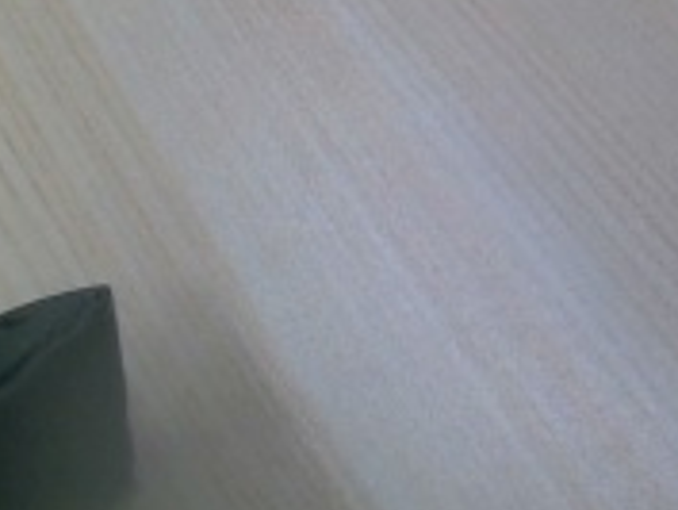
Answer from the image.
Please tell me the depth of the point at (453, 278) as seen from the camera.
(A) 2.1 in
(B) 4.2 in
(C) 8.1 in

B

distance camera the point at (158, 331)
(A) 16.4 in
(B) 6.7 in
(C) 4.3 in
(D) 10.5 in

C

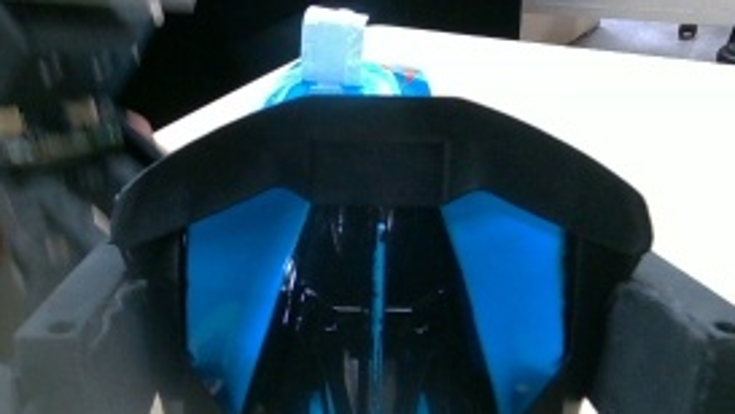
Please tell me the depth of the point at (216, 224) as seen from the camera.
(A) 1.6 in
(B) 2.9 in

B

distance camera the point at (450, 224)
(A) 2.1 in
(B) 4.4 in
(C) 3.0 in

C

